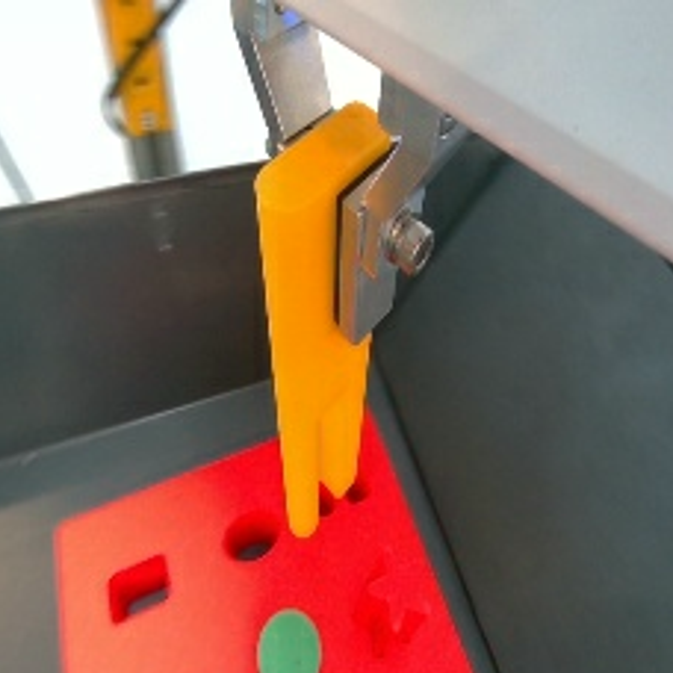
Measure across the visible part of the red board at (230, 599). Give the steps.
True size ~ 24.0 cm
Opposite edges: (60, 609), (437, 588)
Size in the image = sqrt((437 - 60)**2 + (609 - 588)**2) = 378 px
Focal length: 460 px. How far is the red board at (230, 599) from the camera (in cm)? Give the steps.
Depth = focal length * true size / size in the image = 460 * 24.0 / 378 = 29.2 cm
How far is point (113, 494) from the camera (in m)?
0.366
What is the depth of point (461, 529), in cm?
36.2
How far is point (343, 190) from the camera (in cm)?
12.1
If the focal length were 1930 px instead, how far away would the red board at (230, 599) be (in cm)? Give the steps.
Depth = focal length * true size / size in the image = 1930 * 24.0 / 378 = 122.5 cm
